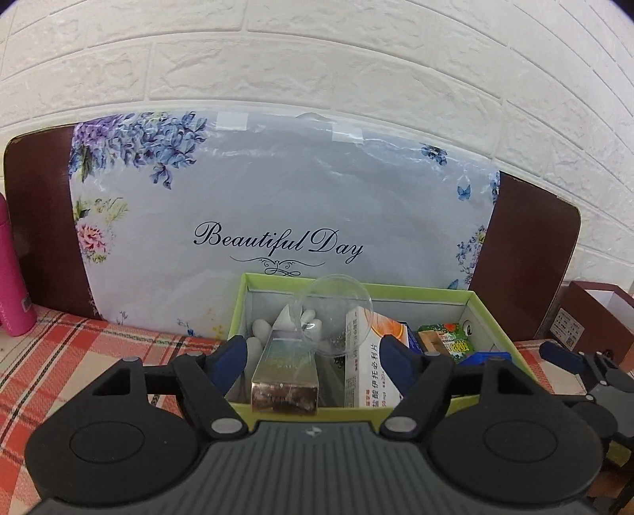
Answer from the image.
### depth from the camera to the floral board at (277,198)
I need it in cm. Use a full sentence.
The estimated depth of the floral board at (277,198) from the camera is 27.4 cm.

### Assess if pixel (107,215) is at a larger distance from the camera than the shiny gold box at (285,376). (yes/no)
yes

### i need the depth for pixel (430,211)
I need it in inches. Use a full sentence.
Relative to the camera, pixel (430,211) sits at a depth of 11.5 in.

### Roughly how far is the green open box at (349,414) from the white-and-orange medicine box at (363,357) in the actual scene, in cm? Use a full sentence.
The 3D distance between the green open box at (349,414) and the white-and-orange medicine box at (363,357) comes to 6.8 cm.

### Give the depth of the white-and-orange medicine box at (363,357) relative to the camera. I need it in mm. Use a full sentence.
The distance from the camera to the white-and-orange medicine box at (363,357) is 238 mm.

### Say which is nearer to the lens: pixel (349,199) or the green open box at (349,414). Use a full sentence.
In this photo, of pixel (349,199) and the green open box at (349,414), the one closer to the camera is the green open box at (349,414).

